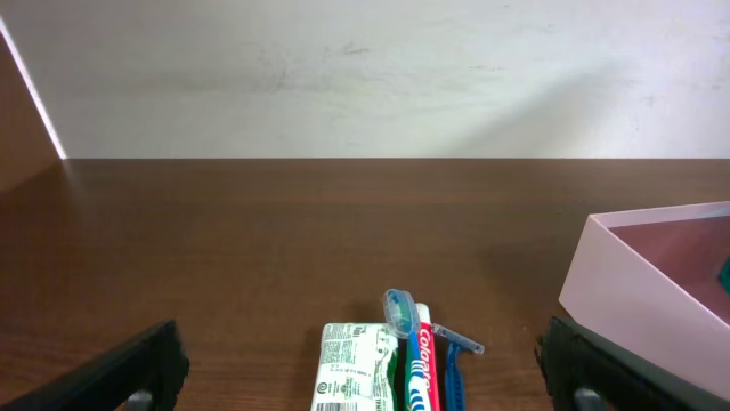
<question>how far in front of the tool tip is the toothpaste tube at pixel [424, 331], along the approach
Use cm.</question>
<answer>13.9 cm along the approach axis.</answer>
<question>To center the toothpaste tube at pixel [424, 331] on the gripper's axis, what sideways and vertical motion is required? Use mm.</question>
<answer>The gripper should go 45 mm to the right and 135 mm down.</answer>
